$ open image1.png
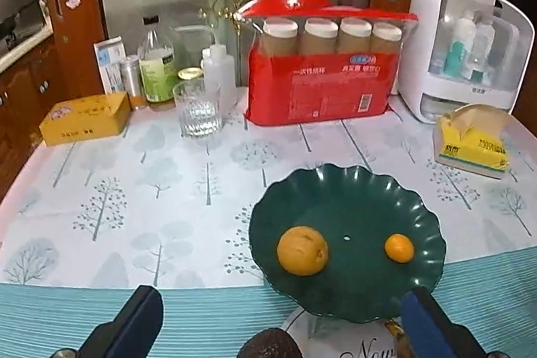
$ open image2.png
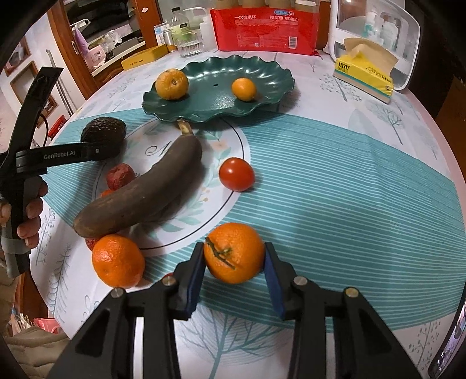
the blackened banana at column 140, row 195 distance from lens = 12.2 cm
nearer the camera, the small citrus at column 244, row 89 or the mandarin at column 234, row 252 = the mandarin
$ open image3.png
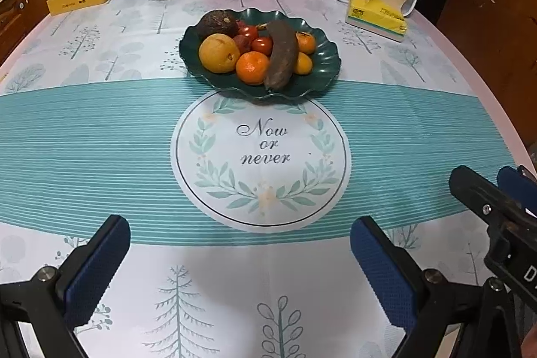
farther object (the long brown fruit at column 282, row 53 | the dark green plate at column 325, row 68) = the dark green plate
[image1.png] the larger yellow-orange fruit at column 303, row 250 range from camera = 33.2 cm
